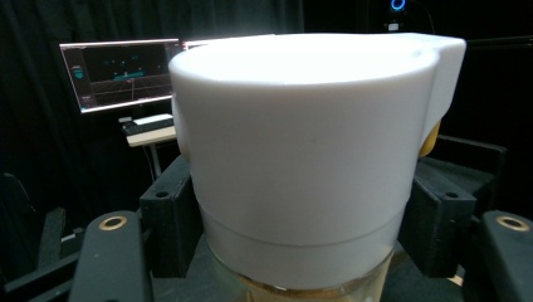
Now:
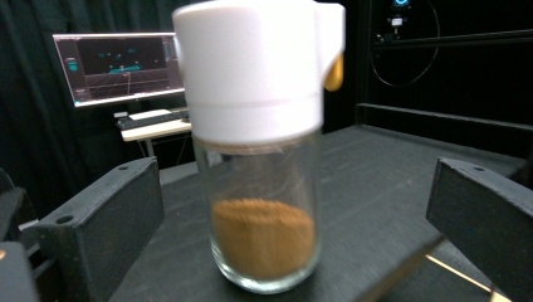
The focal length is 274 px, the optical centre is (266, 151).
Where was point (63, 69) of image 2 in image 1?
[69, 77]
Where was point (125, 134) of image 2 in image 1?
[130, 139]
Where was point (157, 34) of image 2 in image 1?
[160, 41]
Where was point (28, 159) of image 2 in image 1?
[36, 164]
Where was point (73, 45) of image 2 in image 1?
[79, 54]
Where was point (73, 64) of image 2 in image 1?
[79, 72]
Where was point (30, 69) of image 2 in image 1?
[38, 77]
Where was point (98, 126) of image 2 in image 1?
[104, 130]
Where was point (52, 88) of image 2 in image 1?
[58, 95]
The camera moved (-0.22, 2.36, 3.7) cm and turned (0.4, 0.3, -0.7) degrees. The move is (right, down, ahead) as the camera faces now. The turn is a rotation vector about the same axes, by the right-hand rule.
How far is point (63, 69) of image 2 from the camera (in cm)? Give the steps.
Match in image 1: (69, 77)
Lens distortion: small
Corrected for the turn = (69, 77) rotated by (-0.4, -0.3, 0.7) degrees = (68, 76)
Disparity in y = 76 - 69 = 7 px, too small to triangulate
Depth by eye ≈ 132.2 cm
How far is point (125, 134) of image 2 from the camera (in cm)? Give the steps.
Match in image 1: (130, 139)
Lens distortion: small
Corrected for the turn = (130, 139) rotated by (-0.4, -0.3, 0.7) degrees = (128, 139)
Disparity in y = 139 - 134 = 5 px, too small to triangulate
Depth by eye ≈ 118.1 cm
